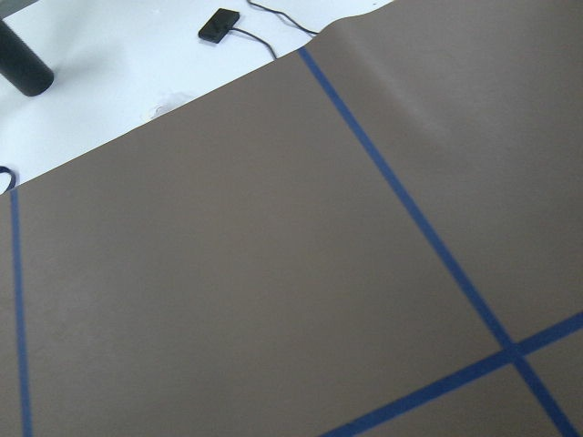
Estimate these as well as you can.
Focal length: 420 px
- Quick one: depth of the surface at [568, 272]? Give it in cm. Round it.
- approx. 32 cm
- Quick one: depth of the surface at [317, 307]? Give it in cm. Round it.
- approx. 36 cm
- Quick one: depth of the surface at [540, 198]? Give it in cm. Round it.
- approx. 35 cm
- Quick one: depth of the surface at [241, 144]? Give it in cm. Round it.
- approx. 47 cm
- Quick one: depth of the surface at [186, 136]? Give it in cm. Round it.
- approx. 49 cm
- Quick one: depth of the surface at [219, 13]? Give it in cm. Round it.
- approx. 75 cm
